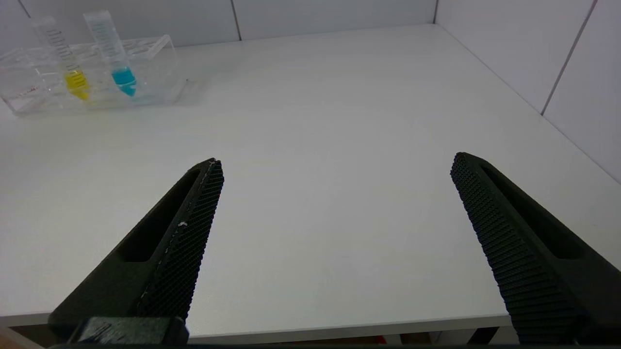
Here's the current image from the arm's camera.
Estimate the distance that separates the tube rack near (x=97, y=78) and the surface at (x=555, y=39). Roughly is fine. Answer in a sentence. That's roughly 609 millimeters.
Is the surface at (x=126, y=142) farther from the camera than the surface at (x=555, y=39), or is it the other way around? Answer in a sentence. It would be the surface at (x=126, y=142).
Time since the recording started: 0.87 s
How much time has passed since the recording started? 0.87 s
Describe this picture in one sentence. Two black ridged gripper fingers are held open over a mostly bare white table, with a clear rack holding two tubes of coloured liquid at the back left.
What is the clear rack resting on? the white table
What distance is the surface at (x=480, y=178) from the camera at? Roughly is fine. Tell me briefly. Around 103 millimeters.
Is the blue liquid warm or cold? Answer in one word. Unknown
